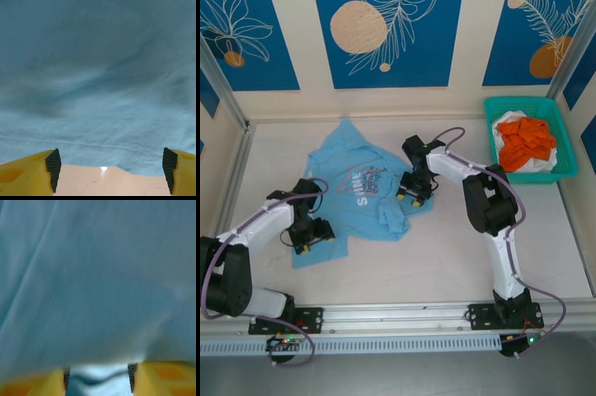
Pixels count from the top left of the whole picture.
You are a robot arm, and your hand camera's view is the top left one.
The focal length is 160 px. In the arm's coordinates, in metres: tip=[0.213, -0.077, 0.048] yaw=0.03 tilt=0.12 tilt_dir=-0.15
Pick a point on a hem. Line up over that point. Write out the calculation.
Hem: pixel (100, 157)
Spot straight below the gripper: (105, 125)
Offset right in the picture ≈ -0.005 m
Offset up in the picture ≈ -0.035 m
Picture right, in the arm's axes = (cos(yaw), sin(yaw)) = (cos(0.03), sin(0.03)) = (1.000, 0.030)
Picture up, in the arm's axes = (-sin(yaw), cos(yaw)) = (-0.030, 1.000)
Move = offset right × picture right + offset up × picture up = -0.005 × (1.000, 0.030) + (-0.035) × (-0.030, 1.000) = (-0.004, -0.035) m
New position = tip + move = (0.213, -0.077) + (-0.004, -0.035) = (0.209, -0.112) m
Length of the move = √((-0.004)² + (-0.035)²) = 0.035 m
Already lined up (within 0.02 m)? 0.035 ≥ 0.02, so no
